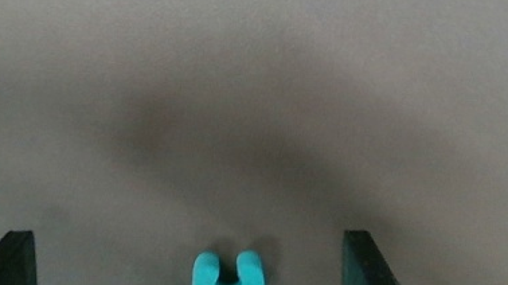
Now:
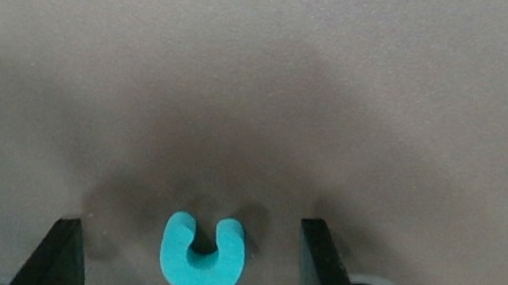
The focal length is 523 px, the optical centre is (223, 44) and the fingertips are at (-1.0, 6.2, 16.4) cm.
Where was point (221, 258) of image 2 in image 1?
out of view
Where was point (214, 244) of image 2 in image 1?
[236, 275]
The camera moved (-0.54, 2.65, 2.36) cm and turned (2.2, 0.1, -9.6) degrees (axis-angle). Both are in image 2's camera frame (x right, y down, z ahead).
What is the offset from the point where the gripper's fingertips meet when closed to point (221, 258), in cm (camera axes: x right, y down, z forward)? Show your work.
Same point in image 1: out of view, so can't triangulate
Depth ≈ 14.5 cm
Right of the camera = (x - centre x) × depth / focal length = (221 - 223) × 14.5 / 523 = -0.1 cm
Down from the camera = (y - centre y) × depth / focal length = (258 - 44) × 14.5 / 523 = 5.9 cm
From the fingertips = (right, down, depth) - fingertips = (-0.1, 5.9, 14.5) - (-1.0, 6.2, 16.4) = (0.9, -0.3, -1.9) cm
Between the fingers? yes
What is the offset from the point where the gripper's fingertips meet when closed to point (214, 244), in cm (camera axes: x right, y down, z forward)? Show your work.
Same point in image 1: (236, 275)
Lens distortion: small
With the camera's turn undone = (236, 275) rotated by (-2.2, -0.1, 9.6) degrees = (194, 298)
Shift in y = 298 - 244 = 54 px
Pixels from centre = 298 - 44 = 254 px
Depth = (focal length × move down - pixels from centre × move ahead) / shift = (523 × 2.65 - 254 × 2.36) / 54 = (1385.95 - 599.44) / 54 = 786.51 / 54 = 14.6 cm
Right of the camera = (x - centre x) × depth / focal length = (214 - 223) × 14.6 / 523 = -0.3 cm
Down from the camera = (y - centre y) × depth / focal length = (244 - 44) × 14.6 / 523 = 5.6 cm
From the fingertips = (right, down, depth) - fingertips = (-0.3, 5.6, 14.6) - (-1.0, 6.2, 16.4) = (0.7, -0.6, -1.8) cm
Between the fingers? yes
